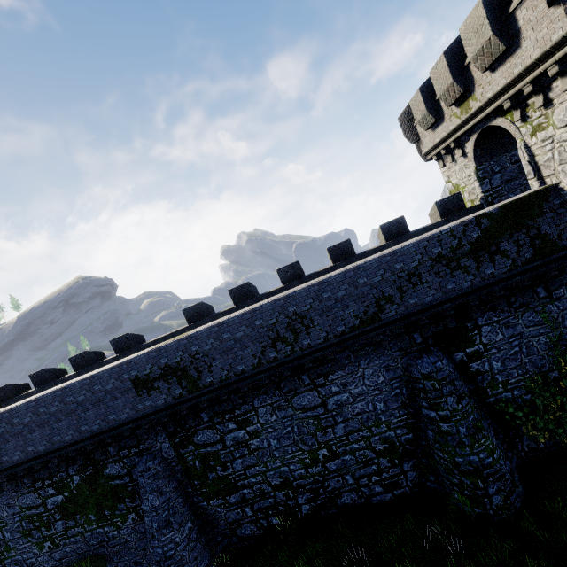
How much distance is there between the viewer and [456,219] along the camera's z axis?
47.3ft

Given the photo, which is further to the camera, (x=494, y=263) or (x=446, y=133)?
(x=446, y=133)

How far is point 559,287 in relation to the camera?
10.9 m

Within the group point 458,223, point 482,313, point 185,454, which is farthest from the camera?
point 185,454

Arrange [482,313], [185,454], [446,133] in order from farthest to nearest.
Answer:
[446,133]
[185,454]
[482,313]

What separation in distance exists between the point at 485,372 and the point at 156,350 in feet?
45.5

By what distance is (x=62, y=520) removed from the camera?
559 inches

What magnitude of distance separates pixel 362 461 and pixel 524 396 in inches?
285

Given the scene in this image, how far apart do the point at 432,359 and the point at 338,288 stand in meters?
4.70

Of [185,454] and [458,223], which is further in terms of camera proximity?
[185,454]

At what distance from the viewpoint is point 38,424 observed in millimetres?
13125

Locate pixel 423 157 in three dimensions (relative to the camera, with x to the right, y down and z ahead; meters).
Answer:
(8.54, -7.67, 17.23)

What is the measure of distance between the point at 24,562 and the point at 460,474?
21.7m

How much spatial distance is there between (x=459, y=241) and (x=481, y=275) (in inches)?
61.0

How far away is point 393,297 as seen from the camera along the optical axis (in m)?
11.2

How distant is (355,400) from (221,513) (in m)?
8.46

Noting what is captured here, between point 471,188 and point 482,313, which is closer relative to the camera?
point 482,313

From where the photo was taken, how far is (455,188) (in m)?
16.3

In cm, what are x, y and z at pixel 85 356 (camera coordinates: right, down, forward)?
(-1206, 445, 1727)

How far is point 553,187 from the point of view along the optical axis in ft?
33.7

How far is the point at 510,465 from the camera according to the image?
1060cm

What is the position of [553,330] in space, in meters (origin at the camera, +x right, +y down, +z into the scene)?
(10.68, 1.84, 11.22)

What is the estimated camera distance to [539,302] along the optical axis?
11.2 meters
